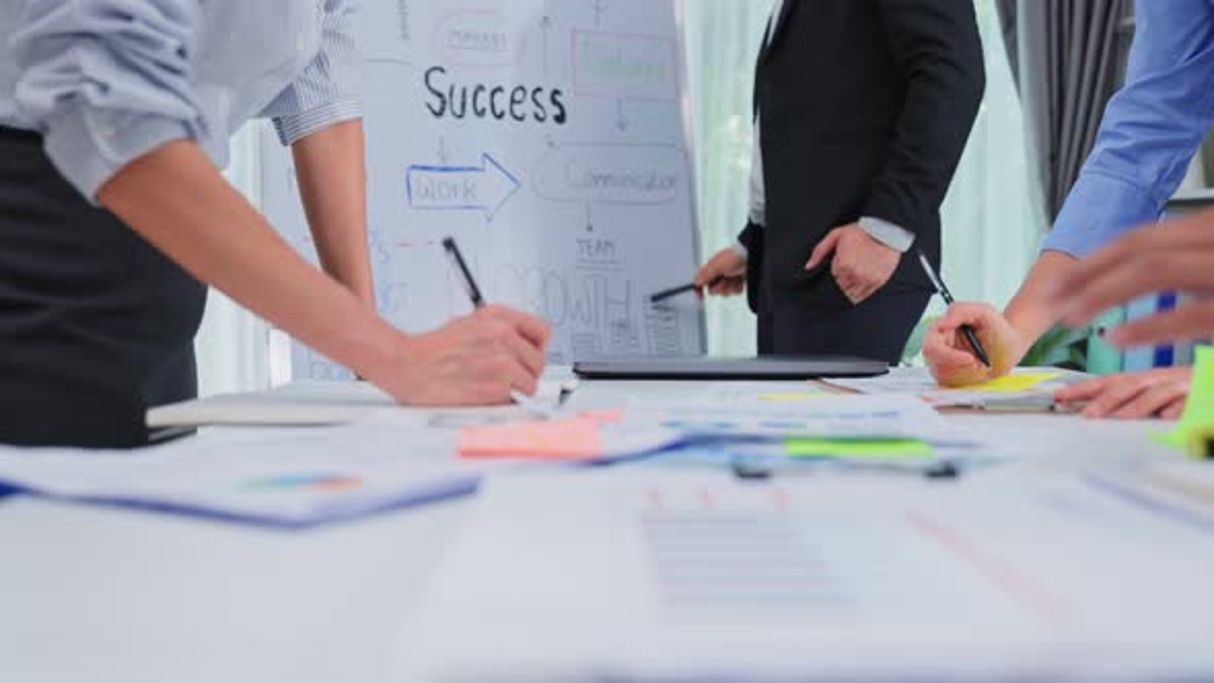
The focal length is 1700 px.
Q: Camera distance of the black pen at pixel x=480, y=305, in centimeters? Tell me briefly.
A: The black pen at pixel x=480, y=305 lies at roughly 117.9 cm from the camera.
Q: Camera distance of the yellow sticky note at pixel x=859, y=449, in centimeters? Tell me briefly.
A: The yellow sticky note at pixel x=859, y=449 lies at roughly 85.4 cm from the camera.
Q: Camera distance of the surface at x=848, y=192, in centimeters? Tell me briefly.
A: The surface at x=848, y=192 lies at roughly 174.7 cm from the camera.
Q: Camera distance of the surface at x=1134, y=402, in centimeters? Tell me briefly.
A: The surface at x=1134, y=402 lies at roughly 105.3 cm from the camera.
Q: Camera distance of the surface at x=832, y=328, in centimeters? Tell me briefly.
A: The surface at x=832, y=328 lies at roughly 173.4 cm from the camera.
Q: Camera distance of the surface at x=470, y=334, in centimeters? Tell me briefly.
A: The surface at x=470, y=334 lies at roughly 109.2 cm from the camera.
